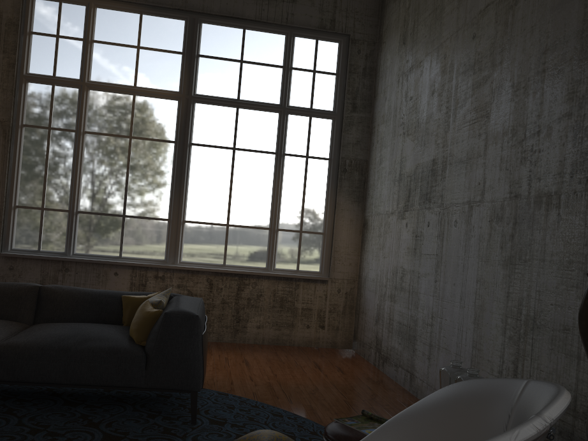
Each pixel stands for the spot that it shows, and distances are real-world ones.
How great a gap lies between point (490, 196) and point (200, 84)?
453 centimetres

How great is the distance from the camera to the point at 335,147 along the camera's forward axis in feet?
25.8

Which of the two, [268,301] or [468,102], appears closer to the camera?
[468,102]

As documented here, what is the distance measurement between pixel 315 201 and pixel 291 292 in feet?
4.27

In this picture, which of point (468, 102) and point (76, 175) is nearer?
point (468, 102)

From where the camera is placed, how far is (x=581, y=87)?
3.48m

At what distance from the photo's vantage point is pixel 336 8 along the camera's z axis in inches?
311

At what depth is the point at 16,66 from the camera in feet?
23.7

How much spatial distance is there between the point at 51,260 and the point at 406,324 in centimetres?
450

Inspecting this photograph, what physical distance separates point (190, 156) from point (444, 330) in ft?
13.7

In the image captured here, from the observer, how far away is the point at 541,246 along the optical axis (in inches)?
147

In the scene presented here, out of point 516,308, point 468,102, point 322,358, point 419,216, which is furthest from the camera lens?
point 322,358

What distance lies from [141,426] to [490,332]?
2660 mm

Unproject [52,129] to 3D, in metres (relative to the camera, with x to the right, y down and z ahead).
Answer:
(-3.10, -1.17, 7.30)

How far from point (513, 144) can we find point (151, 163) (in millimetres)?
4820

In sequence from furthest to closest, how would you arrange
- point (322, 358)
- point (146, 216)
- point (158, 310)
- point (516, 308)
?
point (146, 216), point (322, 358), point (158, 310), point (516, 308)

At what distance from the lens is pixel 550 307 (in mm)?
3561

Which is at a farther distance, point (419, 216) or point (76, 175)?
point (76, 175)

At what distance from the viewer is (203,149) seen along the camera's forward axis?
762 cm

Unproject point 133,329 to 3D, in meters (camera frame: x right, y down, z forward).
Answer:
(-1.22, 0.83, 4.27)

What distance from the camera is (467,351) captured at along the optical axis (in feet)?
15.0

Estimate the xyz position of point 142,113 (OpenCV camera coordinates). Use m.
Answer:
(-1.99, -1.41, 7.50)

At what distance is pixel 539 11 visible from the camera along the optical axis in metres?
4.04
